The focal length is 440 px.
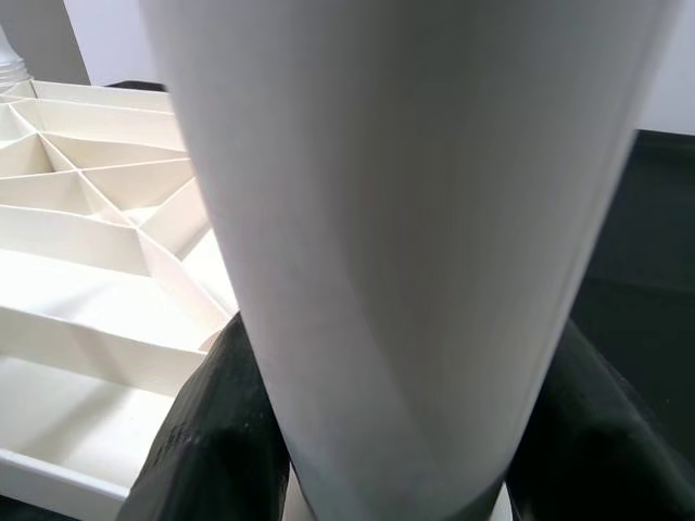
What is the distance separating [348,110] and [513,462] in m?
0.054

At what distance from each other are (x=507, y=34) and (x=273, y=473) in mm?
60

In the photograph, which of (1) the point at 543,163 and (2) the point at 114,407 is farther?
(2) the point at 114,407

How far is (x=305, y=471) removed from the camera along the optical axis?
0.064m

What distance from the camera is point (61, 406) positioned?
18.6cm

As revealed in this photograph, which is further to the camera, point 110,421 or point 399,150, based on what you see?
point 110,421

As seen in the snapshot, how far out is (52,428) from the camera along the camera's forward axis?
0.589 feet

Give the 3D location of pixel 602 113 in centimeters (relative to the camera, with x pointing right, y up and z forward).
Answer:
(2.5, 1.4, 4.3)

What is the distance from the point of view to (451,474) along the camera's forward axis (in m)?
0.056

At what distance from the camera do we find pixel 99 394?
19.1 centimetres

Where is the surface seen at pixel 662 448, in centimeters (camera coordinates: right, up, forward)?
(4.0, -2.5, 5.6)

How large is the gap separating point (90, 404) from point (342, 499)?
169 mm

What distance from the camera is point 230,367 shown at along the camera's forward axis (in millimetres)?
63

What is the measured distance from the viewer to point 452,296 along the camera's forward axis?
5.0 centimetres

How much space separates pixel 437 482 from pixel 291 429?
0.020 m

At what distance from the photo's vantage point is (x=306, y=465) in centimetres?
6.3

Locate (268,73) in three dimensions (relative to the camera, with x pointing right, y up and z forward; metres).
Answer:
(-0.007, 0.017, 0.040)

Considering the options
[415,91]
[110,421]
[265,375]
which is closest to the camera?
[415,91]

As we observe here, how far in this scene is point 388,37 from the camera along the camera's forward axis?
1.46 inches

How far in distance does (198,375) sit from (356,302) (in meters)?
0.031

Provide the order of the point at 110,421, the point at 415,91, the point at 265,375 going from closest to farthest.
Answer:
the point at 415,91 < the point at 265,375 < the point at 110,421

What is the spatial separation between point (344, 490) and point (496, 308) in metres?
0.033

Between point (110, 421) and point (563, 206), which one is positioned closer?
point (563, 206)
